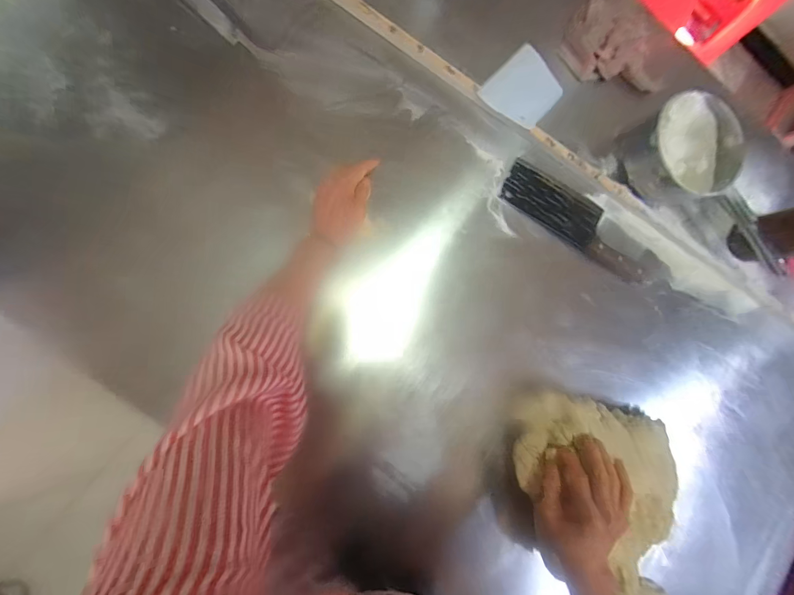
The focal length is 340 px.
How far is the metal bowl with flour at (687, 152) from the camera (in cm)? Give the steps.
Opposite edges: (613, 150), (745, 150)
True size: about 21.4 cm
Size in the image = 745 - 613 = 132 px
Distance = focal length * true size / size in the image = 340 * 21.4 / 132 = 55.1 cm
